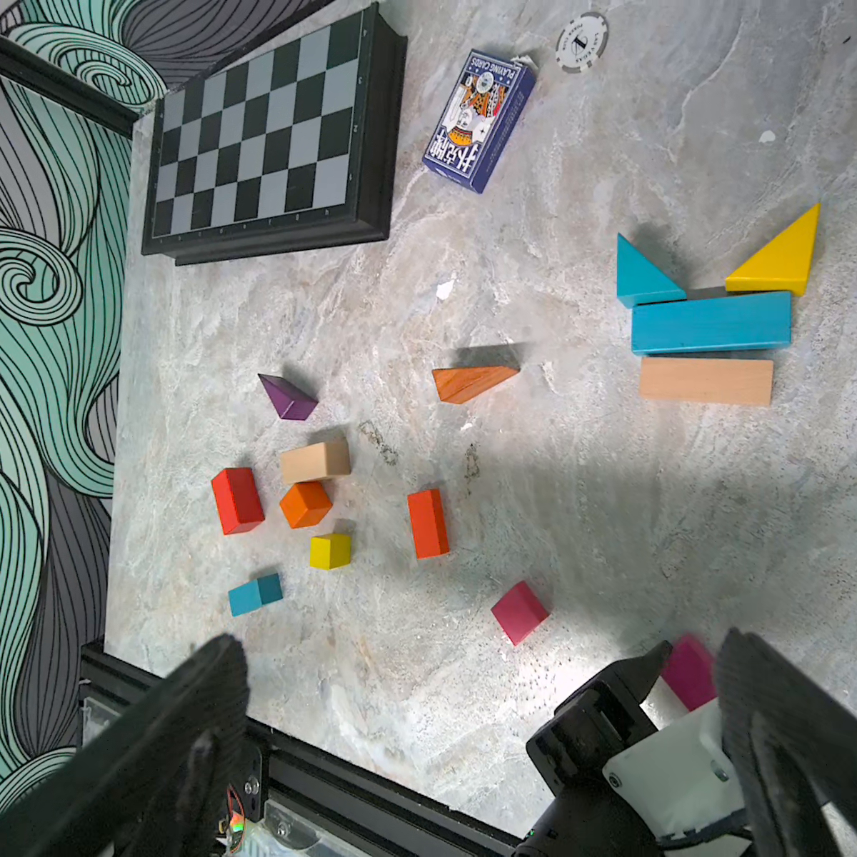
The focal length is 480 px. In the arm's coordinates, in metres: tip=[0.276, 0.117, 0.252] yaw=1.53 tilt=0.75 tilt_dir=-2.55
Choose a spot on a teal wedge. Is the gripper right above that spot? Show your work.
Teal wedge: at (642, 269)
Spot straight below the gripper: (664, 553)
Gap right in the picture: about -0.003 m
Gap up in the picture: about 0.167 m
Picture right, in the arm's axes = (cos(yaw), sin(yaw)) = (cos(1.53), sin(1.53)) = (0.041, 0.999)
Picture up, in the arm's axes = (-sin(yaw), cos(yaw)) = (-0.999, 0.041)
Move = gap right * picture right + gap up * picture up = -0.003 * (0.041, 0.999) + 0.167 * (-0.999, 0.041) = (-0.167, 0.004) m
New position = tip + move = (0.276, 0.117) + (-0.167, 0.004) = (0.109, 0.121) m
Length of the move = sqrt((-0.167)^2 + 0.004^2) = 0.167 m
Lined up (within 0.02 m)? 0.167 >= 0.02, so no
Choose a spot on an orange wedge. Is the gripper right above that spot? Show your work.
Orange wedge: at (470, 381)
Spot straight below the gripper: (664, 553)
Gap right in the picture: about -0.127 m
Gap up in the picture: about 0.112 m
Picture right, in the arm's axes = (cos(yaw), sin(yaw)) = (cos(1.53), sin(1.53)) = (0.041, 0.999)
Picture up, in the arm's axes = (-sin(yaw), cos(yaw)) = (-0.999, 0.041)
Move = gap right * picture right + gap up * picture up = -0.127 * (0.041, 0.999) + 0.112 * (-0.999, 0.041) = (-0.117, -0.122) m
New position = tip + move = (0.276, 0.117) + (-0.117, -0.122) = (0.159, -0.005) m
Length of the move = sqrt((-0.117)^2 + (-0.122)^2) = 0.169 m
Lined up (within 0.02 m)? 0.169 >= 0.02, so no
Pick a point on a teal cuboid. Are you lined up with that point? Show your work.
Teal cuboid: at (710, 323)
Spot straight below the gripper: (664, 553)
Gap right in the picture: about 0.034 m
Gap up in the picture: about 0.133 m
Picture right, in the arm's axes = (cos(yaw), sin(yaw)) = (cos(1.53), sin(1.53)) = (0.041, 0.999)
Picture up, in the arm's axes = (-sin(yaw), cos(yaw)) = (-0.999, 0.041)
Move = gap right * picture right + gap up * picture up = 0.034 * (0.041, 0.999) + 0.133 * (-0.999, 0.041) = (-0.131, 0.039) m
New position = tip + move = (0.276, 0.117) + (-0.131, 0.039) = (0.145, 0.156) m
Length of the move = sqrt((-0.131)^2 + 0.039^2) = 0.137 m
Lined up (within 0.02 m)? 0.137 >= 0.02, so no
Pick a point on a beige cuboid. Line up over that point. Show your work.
Beige cuboid: at (705, 381)
Spot straight below the gripper: (664, 553)
Gap right in the picture: about 0.029 m
Gap up in the picture: about 0.101 m
Picture right, in the arm's axes = (cos(yaw), sin(yaw)) = (cos(1.53), sin(1.53)) = (0.041, 0.999)
Picture up, in the arm's axes = (-sin(yaw), cos(yaw)) = (-0.999, 0.041)
Move = gap right * picture right + gap up * picture up = 0.029 * (0.041, 0.999) + 0.101 * (-0.999, 0.041) = (-0.100, 0.033) m
New position = tip + move = (0.276, 0.117) + (-0.100, 0.033) = (0.176, 0.150) m
Length of the move = sqrt((-0.100)^2 + 0.033^2) = 0.105 m
Lined up to begin with (within 0.02 m)? 0.105 >= 0.02, so no
